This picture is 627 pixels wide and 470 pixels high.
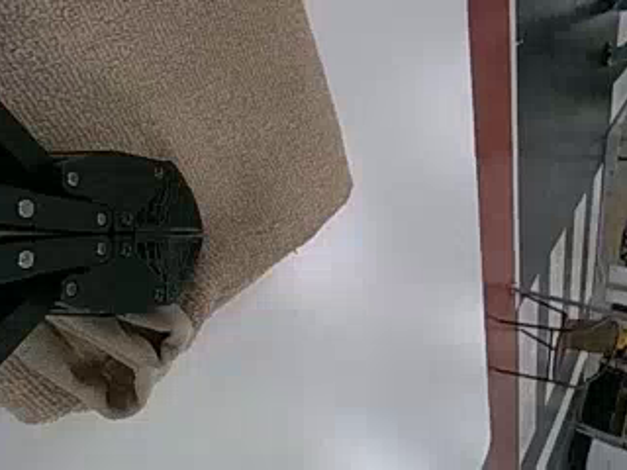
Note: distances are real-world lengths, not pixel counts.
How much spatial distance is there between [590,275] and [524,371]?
2.787m

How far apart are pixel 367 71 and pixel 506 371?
3.757 meters

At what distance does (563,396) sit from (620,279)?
2150 millimetres

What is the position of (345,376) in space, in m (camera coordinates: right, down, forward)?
(0.030, 0.127, 0.380)

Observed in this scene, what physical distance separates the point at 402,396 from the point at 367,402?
0.215 ft

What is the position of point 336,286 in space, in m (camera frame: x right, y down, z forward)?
(0.019, 0.043, 0.351)

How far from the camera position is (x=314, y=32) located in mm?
290

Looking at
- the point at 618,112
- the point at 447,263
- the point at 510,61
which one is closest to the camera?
the point at 447,263

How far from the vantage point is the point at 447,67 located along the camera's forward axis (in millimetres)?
417

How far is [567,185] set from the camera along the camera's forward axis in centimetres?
421.3

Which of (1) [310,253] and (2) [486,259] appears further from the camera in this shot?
(2) [486,259]

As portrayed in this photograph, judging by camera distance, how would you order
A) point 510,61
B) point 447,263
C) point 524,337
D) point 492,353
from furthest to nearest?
1. point 524,337
2. point 492,353
3. point 510,61
4. point 447,263

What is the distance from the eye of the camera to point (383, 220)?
1.254 feet

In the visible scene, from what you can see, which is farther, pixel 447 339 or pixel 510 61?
pixel 510 61

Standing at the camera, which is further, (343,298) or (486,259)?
(486,259)

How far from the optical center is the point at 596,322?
3089 mm

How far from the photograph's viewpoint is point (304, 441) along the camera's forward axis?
1.157 feet

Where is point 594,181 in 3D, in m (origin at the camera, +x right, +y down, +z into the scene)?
(3.670, -0.703, 5.256)

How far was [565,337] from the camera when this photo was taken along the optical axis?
3.027 meters

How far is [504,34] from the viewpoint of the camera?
2485 millimetres

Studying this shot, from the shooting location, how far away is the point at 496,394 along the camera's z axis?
3.451 meters

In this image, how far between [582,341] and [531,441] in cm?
227.6

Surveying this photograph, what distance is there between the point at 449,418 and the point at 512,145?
2749 millimetres
